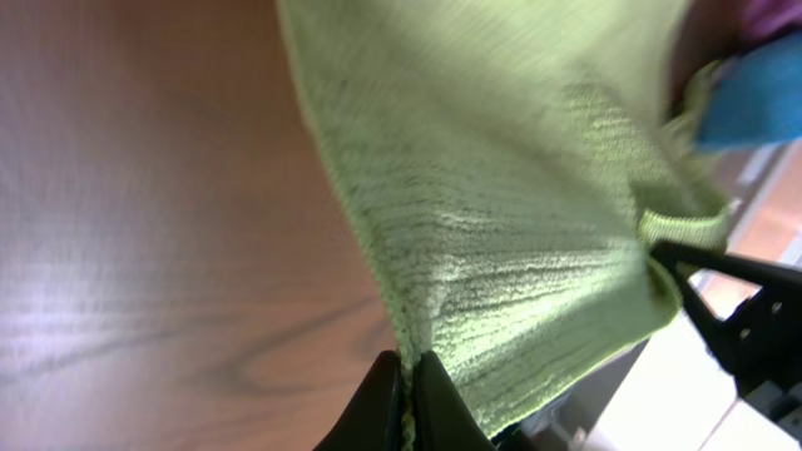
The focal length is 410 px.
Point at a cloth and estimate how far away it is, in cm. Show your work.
Position in the image: (753, 117)
Opposite edges: (749, 53), (749, 148)
Size in pixels = 148 − 53 = 95 px
Physical size ≈ 9.9 cm
Distance from the camera = focal length × physical size / size in pixels = 410 × 9.9 / 95 = 42.7 cm
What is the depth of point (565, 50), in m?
0.257
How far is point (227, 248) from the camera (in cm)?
19.0
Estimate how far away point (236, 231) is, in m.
0.189
